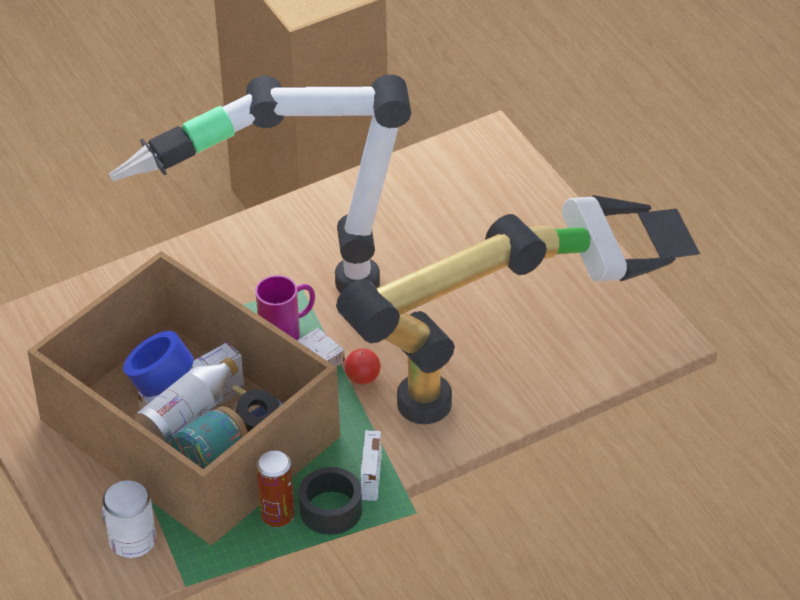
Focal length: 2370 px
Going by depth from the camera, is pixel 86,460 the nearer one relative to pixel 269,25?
Yep.
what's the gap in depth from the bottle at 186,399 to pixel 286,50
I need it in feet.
My estimate is 4.0 ft.
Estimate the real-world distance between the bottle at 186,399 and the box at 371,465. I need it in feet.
The distance is about 1.0 ft.
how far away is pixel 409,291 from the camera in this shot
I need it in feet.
12.2 ft from the camera.
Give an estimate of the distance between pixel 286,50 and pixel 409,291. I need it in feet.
It comes to 4.5 ft.
